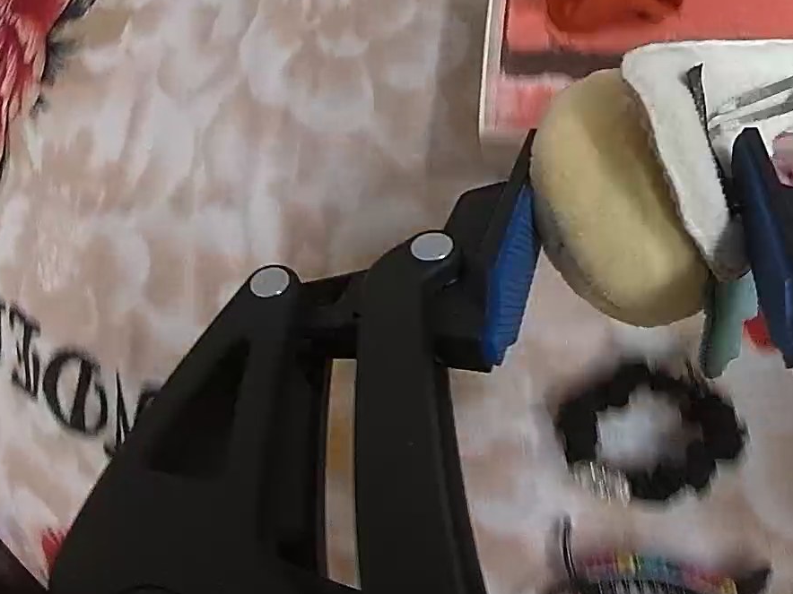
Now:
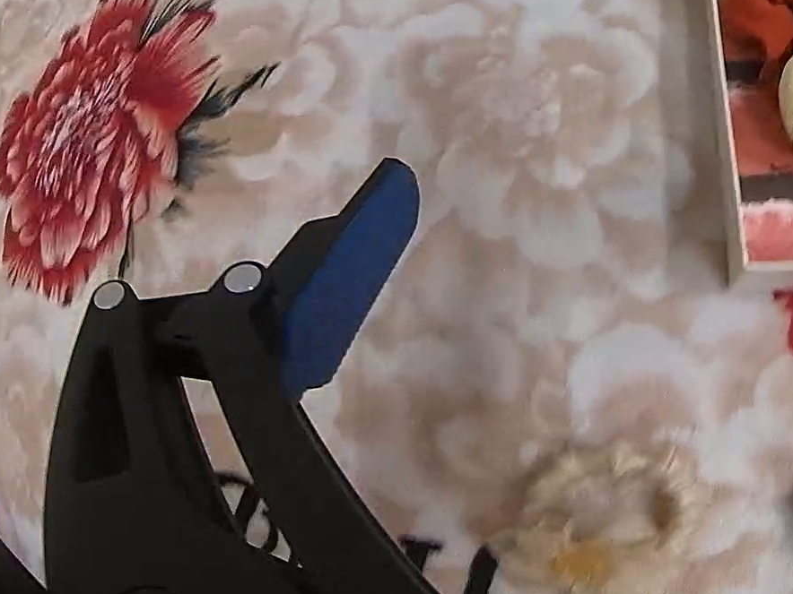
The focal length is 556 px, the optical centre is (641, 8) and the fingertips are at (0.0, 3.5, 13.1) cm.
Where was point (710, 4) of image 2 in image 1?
out of view
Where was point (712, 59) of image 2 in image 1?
out of view
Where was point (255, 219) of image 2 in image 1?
[97, 104]
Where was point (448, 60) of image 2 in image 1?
out of view
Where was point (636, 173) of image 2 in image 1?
[415, 44]
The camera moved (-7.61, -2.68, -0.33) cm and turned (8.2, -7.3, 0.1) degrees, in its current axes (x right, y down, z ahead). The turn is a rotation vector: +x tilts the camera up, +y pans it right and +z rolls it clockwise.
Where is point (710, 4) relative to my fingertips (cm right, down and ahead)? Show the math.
In image 1: out of view, so can't triangulate
Depth by eye: about 32.5 cm
Right of the camera = (x - centre x) * depth / focal length = (710 - 641) * 32.5 / 556 = 4.0 cm
Down from the camera = (y - centre y) * depth / focal length = (4 - 8) * 32.5 / 556 = -0.2 cm
Offset = (right, down, depth) - fingertips = (4.0, -0.2, 32.5) - (0.0, 3.5, 13.1) = (4.0, -3.7, 19.4) cm
Is that point where the fingertips would close? no
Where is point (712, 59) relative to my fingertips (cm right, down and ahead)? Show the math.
In image 1: out of view, so can't triangulate
Depth by eye: about 30.7 cm
Right of the camera = (x - centre x) * depth / focal length = (712 - 641) * 30.7 / 556 = 3.9 cm
Down from the camera = (y - centre y) * depth / focal length = (59 - 8) * 30.7 / 556 = 2.8 cm
Offset = (right, down, depth) - fingertips = (3.9, 2.8, 30.7) - (0.0, 3.5, 13.1) = (3.9, -0.7, 17.6) cm
Is that point where the fingertips would close? no
